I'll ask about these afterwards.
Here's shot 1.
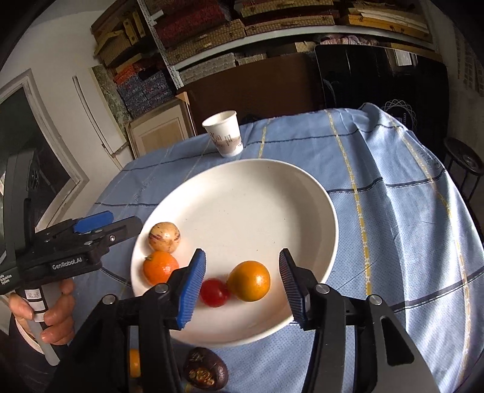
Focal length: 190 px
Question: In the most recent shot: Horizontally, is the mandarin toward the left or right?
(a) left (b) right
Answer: a

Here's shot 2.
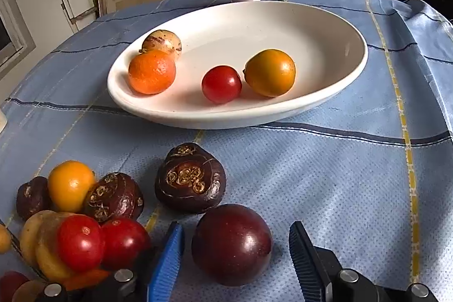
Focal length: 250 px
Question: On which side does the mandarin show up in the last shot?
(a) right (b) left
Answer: b

